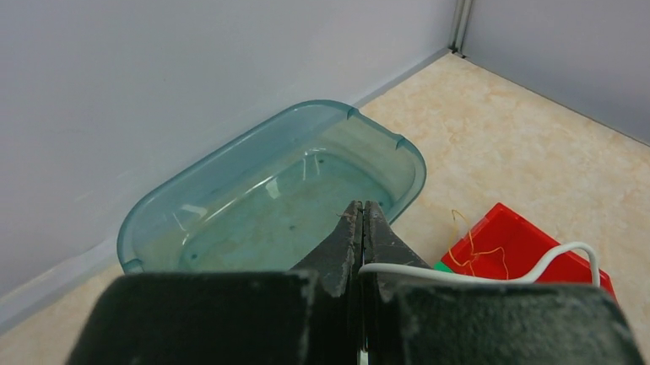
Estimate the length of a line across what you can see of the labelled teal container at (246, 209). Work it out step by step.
Actual size ≈ 37.9 cm
Edges: (121, 264), (402, 136)
Size in the image = √((402 − 121)² + (264 − 136)²) = 309 px
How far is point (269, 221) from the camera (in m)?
0.529
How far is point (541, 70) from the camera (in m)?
0.787
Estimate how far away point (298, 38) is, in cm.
54.3
